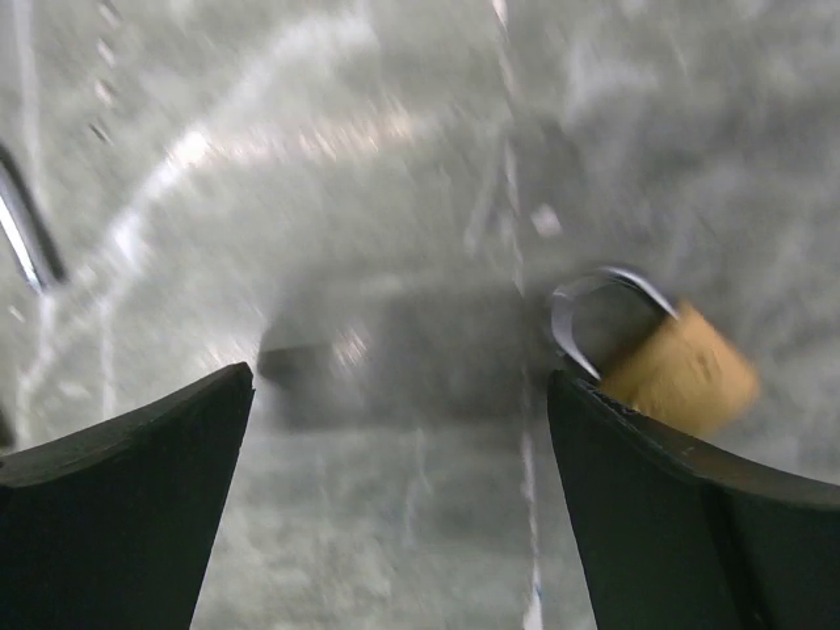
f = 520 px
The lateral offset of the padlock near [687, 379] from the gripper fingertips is 7.9cm right.
